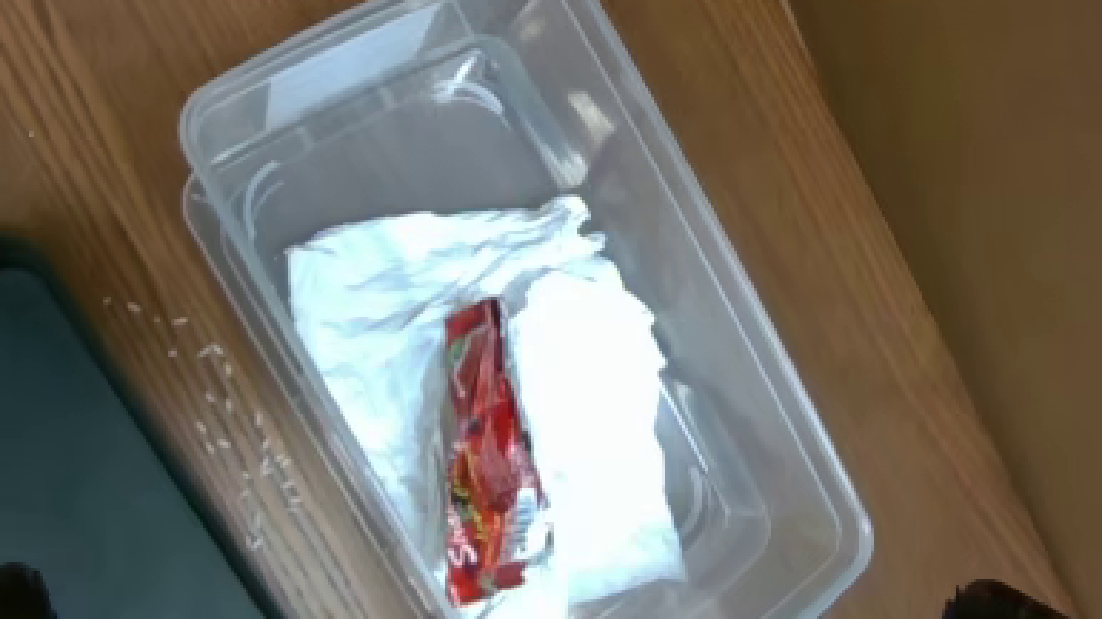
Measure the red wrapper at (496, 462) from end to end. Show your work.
Actual span ≈ 13.0 cm
Endpoints: (496, 300), (496, 591)
Apparent span = 591 − 300 = 291 px
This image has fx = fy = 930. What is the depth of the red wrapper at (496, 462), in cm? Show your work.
Distance from the camera = focal length × actual span / apparent span = 930 × 13.0 / 291 = 41.5 cm
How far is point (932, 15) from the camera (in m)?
0.492
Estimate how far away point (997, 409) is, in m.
0.567
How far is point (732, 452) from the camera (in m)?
0.494
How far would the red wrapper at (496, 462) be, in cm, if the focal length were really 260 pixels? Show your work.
Distance from the camera = focal length × actual span / apparent span = 260 × 13.0 / 291 = 11.6 cm
